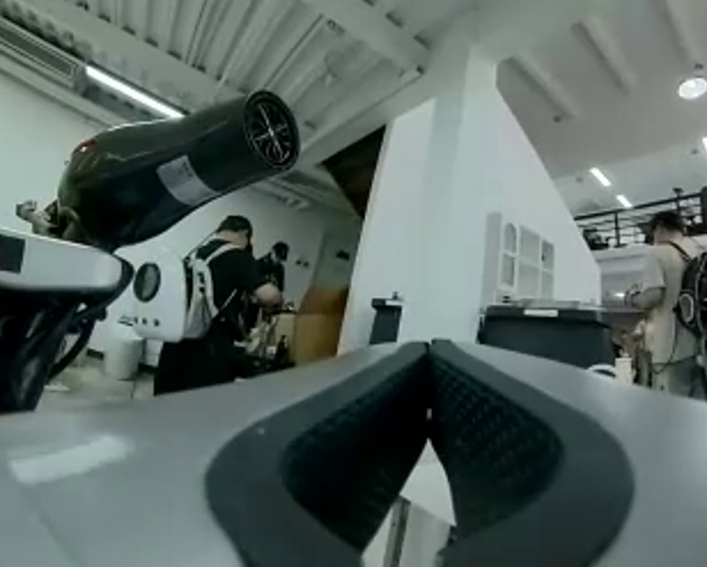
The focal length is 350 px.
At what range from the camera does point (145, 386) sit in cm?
357.3

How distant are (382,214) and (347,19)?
4.139 ft

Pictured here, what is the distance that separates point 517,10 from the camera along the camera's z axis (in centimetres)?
119.0

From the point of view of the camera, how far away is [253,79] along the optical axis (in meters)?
2.657

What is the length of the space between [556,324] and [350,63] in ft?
7.129

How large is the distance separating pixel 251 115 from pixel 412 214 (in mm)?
2239

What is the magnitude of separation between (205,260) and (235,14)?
5.496 feet

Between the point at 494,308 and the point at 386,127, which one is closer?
the point at 494,308

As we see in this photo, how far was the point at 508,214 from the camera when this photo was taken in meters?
2.714

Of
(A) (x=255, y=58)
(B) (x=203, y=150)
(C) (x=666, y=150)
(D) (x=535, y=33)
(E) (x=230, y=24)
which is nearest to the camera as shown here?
(B) (x=203, y=150)

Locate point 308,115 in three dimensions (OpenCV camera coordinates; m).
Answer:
(-0.476, -1.545, 3.055)

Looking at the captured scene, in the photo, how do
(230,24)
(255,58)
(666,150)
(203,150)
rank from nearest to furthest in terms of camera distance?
(203,150) → (230,24) → (255,58) → (666,150)

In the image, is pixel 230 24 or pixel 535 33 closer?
pixel 535 33

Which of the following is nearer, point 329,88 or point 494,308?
point 494,308

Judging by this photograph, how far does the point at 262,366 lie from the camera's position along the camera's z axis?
2.183 meters

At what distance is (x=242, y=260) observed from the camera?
1918mm

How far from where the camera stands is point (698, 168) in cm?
491.2

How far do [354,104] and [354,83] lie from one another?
0.560 feet

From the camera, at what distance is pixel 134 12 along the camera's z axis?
206.9cm

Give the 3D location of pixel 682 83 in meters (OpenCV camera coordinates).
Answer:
(5.194, -2.809, 3.291)

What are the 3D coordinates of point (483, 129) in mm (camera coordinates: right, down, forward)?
(611, -715, 1455)

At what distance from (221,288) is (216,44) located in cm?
194.4

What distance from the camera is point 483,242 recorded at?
1.444 metres
